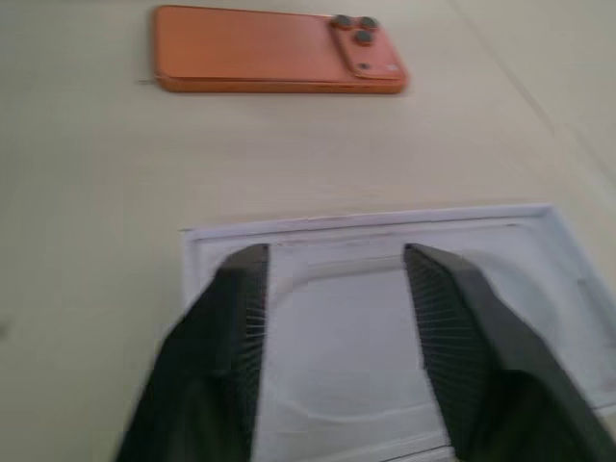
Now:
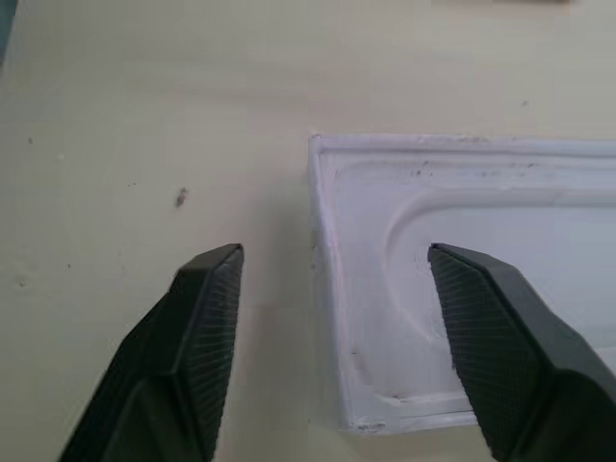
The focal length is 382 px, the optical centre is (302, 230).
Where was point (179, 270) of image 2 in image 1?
on the gripper
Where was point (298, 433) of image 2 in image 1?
out of view
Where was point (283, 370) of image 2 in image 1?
out of view
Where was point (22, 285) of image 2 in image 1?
out of view
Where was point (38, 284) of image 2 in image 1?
out of view
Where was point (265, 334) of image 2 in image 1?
out of view
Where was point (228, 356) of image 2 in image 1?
on the gripper
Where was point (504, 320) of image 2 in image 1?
on the gripper
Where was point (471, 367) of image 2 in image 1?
on the gripper
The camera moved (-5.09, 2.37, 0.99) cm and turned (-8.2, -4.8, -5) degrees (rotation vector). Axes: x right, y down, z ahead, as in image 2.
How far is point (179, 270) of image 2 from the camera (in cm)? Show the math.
Match in image 1: it moves with the camera, so can't triangulate
Depth by eye ≈ 7.7 cm
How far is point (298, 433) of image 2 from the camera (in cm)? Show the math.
Match in image 1: out of view, so can't triangulate
Depth by eye ≈ 9.8 cm
